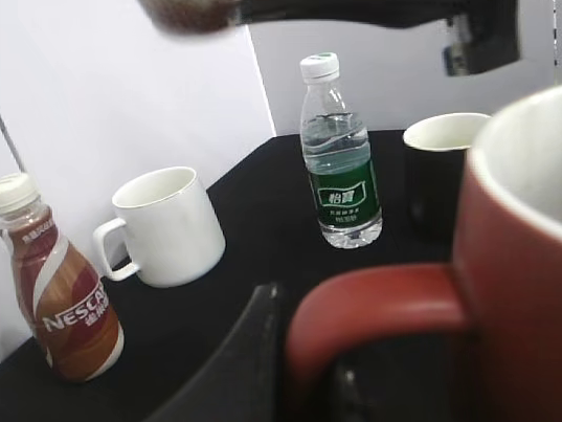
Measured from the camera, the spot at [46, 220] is 37 centimeters away.
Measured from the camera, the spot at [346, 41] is 73 centimeters away.
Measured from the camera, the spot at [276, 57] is 78 centimeters away.
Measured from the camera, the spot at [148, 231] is 46 centimeters away.
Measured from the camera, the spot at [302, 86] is 79 centimeters away.
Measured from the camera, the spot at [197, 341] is 41 centimeters away.
